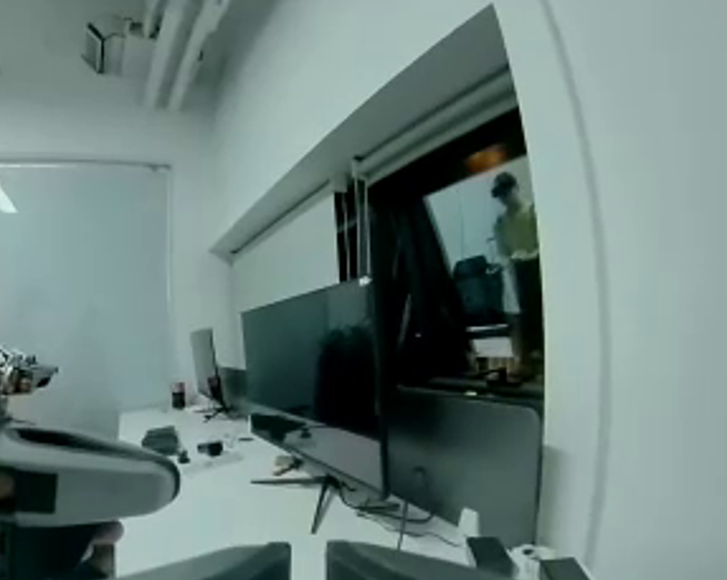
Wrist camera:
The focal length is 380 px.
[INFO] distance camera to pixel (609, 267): 55.4 centimeters
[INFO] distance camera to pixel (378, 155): 129.5 centimeters
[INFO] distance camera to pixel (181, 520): 65.8 centimeters
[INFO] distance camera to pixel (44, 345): 178.0 centimeters
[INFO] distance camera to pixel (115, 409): 196.2 centimeters
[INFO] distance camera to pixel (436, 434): 68.5 centimeters
